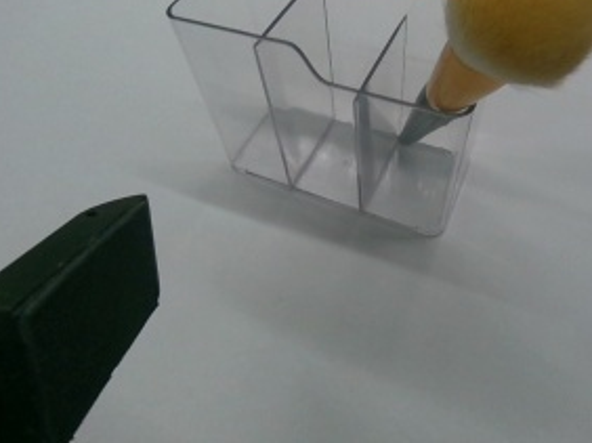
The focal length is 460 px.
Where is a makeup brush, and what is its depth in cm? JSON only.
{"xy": [523, 11], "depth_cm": 8.8}
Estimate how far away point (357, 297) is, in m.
0.216
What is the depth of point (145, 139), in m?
0.286
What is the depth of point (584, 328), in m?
0.199
